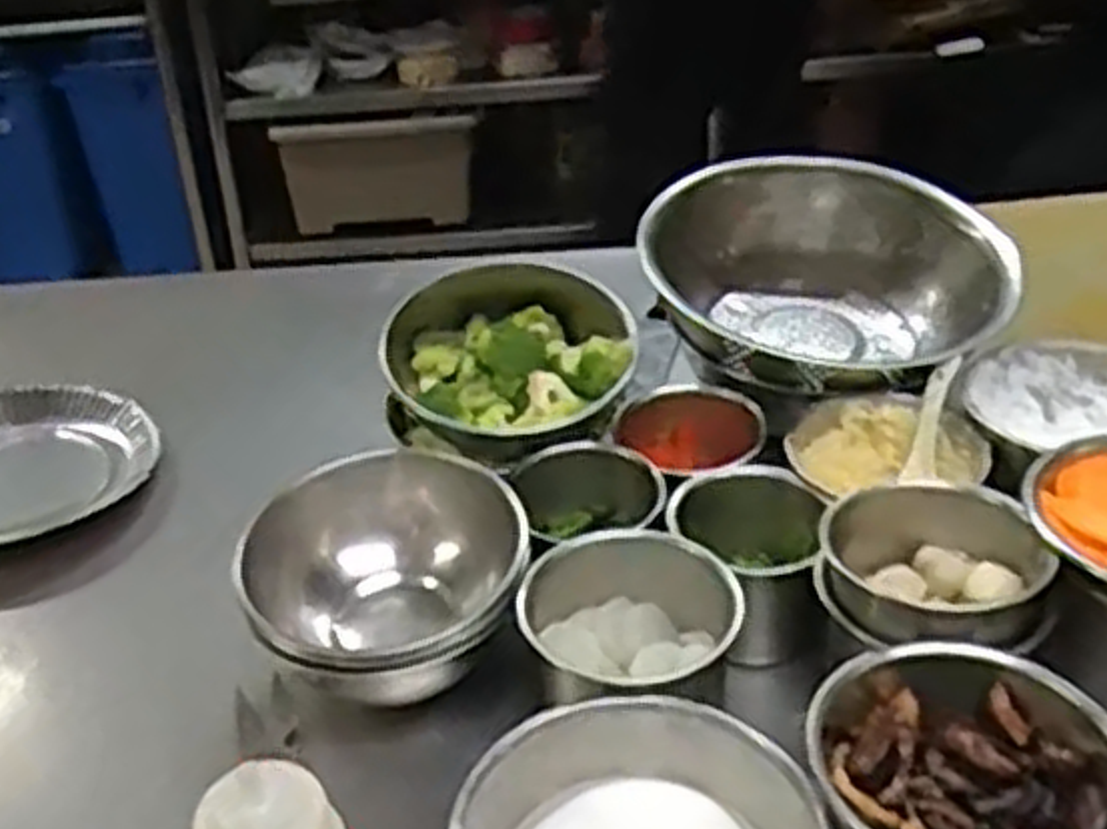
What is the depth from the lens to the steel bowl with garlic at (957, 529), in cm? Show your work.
Edge pixels: (815, 561), (1059, 570)
Actual span across the view ≈ 13.4 cm
Apparent span = √((1059 - 815)² + (570 - 561)²) = 244 px
Focal length ≈ 1310 px
Depth = focal length × actual span / apparent span = 1310 × 13.4 / 244 = 71.9 cm
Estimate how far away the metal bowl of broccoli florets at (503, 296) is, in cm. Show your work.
Edge pixels: (376, 352), (637, 352)
Actual span across the view ≈ 18.5 cm
Apparent span = 637 - 376 = 261 px
Depth = focal length × actual span / apparent span = 1310 × 18.5 / 261 = 92.9 cm
